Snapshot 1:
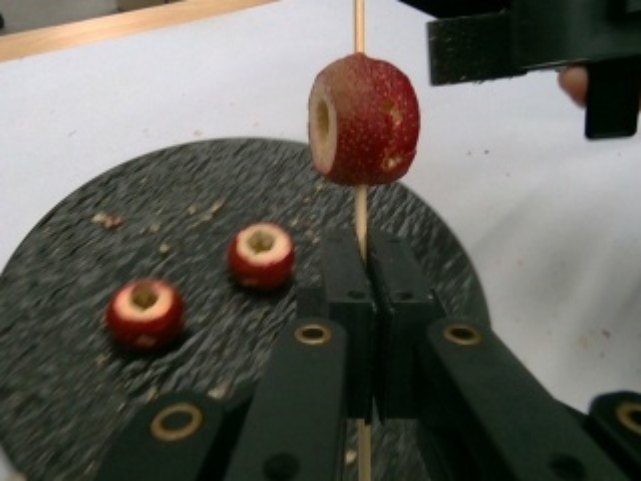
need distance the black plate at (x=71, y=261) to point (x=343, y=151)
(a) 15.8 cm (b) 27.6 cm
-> a
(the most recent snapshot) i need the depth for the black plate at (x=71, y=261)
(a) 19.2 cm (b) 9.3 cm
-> a
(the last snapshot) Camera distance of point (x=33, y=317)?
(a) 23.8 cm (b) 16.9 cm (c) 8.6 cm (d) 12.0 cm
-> b
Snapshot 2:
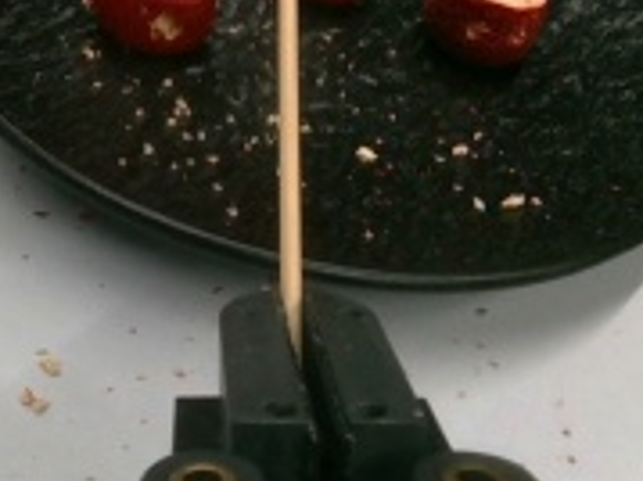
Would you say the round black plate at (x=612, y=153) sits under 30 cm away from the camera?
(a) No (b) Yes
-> b
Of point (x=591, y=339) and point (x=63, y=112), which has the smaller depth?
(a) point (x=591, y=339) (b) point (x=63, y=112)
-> b
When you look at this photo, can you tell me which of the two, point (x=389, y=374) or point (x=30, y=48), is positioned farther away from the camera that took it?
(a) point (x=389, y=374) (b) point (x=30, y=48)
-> b
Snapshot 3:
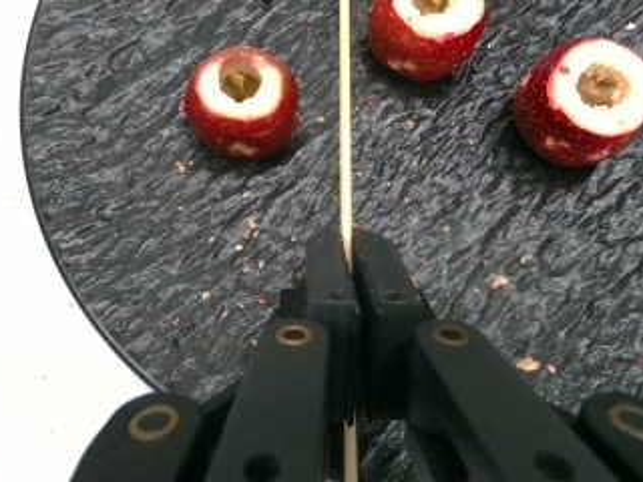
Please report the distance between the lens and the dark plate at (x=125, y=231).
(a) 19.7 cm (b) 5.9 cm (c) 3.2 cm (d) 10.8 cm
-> d
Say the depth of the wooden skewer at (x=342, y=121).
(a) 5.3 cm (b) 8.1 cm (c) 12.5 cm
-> c
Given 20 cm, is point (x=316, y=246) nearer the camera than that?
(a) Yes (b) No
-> a
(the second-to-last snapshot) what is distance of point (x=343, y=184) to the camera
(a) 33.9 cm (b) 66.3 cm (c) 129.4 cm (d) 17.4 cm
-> d
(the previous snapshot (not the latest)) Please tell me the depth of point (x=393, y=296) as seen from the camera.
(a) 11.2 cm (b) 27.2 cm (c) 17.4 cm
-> c
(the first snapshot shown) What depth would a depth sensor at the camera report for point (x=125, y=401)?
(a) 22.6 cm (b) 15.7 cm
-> b
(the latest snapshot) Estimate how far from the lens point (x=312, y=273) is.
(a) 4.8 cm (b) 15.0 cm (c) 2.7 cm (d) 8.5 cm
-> d
